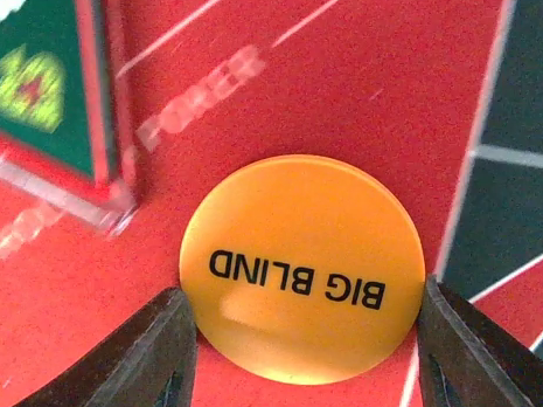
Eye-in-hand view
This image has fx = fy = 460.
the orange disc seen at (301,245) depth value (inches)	3.4
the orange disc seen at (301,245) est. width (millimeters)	47
